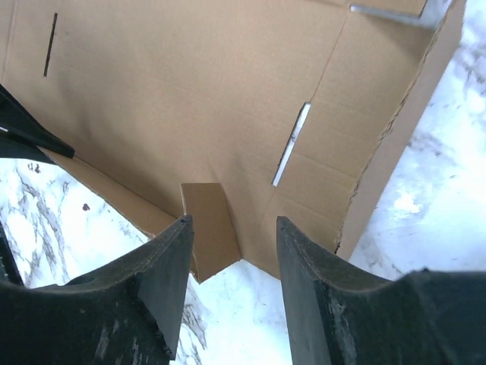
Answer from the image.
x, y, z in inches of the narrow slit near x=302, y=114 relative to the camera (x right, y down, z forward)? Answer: [1.5, -1.8, 7.8]
